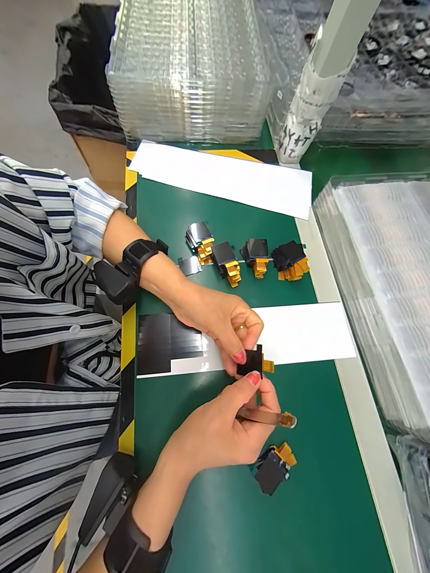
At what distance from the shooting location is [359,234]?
306 millimetres

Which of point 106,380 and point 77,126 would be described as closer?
point 106,380

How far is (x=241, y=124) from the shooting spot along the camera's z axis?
15.10 inches

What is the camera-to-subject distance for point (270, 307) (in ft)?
1.044

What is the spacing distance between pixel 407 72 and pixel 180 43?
465mm

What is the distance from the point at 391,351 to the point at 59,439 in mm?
411

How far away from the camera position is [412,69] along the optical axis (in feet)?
1.401

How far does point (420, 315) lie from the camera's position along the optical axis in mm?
268

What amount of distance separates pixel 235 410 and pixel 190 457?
57 mm

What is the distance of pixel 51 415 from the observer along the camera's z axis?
0.733ft

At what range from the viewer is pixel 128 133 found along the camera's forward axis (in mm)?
391

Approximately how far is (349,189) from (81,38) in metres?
1.091

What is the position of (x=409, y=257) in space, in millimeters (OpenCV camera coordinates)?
(284, -42, 298)

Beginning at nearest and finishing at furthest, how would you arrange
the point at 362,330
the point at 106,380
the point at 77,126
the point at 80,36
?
1. the point at 362,330
2. the point at 106,380
3. the point at 77,126
4. the point at 80,36

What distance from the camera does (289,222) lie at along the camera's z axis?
0.375 m

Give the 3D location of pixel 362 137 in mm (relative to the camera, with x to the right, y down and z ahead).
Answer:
(307, -309, 425)

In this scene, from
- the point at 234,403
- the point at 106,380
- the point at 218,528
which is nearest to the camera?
the point at 234,403

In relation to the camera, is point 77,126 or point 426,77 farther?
point 77,126

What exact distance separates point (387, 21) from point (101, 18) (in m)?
1.035

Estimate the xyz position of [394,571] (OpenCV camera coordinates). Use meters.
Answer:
(0.202, 0.320, 0.230)

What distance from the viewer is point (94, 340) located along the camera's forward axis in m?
0.334

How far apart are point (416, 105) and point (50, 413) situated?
0.784m
